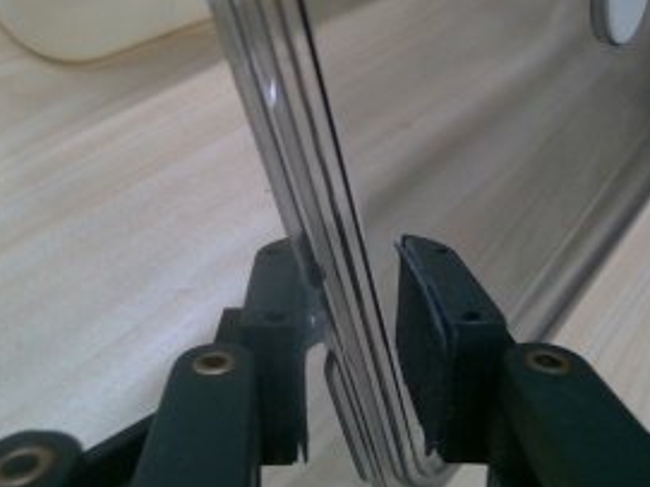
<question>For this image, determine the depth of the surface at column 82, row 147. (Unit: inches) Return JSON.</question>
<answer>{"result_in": 7.2}</answer>
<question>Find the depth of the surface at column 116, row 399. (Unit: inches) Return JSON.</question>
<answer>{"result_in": 5.6}</answer>
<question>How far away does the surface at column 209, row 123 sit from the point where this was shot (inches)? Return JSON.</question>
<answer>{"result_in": 8.1}</answer>
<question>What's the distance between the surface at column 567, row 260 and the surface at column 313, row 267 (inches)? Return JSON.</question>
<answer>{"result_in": 6.7}</answer>
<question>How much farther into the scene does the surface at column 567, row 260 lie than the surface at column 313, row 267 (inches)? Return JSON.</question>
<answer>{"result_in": 5.4}</answer>
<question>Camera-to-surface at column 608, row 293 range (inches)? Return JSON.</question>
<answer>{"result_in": 8.5}</answer>
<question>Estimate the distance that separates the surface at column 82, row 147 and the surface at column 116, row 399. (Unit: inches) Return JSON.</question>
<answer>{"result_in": 3.6}</answer>
